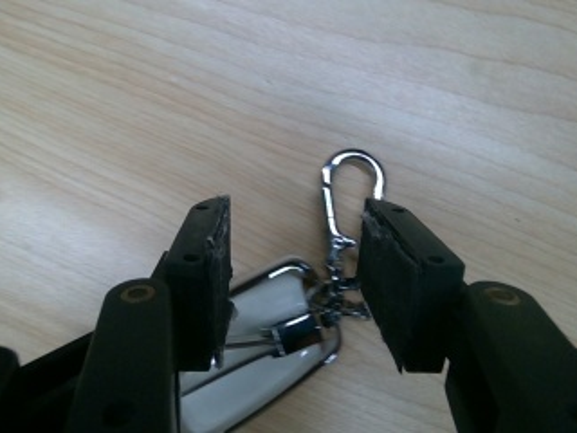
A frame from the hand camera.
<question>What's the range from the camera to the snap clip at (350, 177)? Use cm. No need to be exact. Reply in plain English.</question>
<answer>Close to 14 cm.</answer>
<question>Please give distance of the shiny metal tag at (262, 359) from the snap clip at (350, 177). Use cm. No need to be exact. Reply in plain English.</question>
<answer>About 7 cm, straight-line.</answer>
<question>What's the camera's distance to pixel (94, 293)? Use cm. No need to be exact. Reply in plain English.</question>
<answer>Around 13 cm.</answer>
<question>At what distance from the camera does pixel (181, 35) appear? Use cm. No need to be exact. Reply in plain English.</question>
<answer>Looks like 13 cm.</answer>
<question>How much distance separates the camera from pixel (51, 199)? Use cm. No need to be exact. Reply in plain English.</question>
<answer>Estimated at 13 cm.</answer>
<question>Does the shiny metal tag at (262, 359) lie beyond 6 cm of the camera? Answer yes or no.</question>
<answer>Yes</answer>
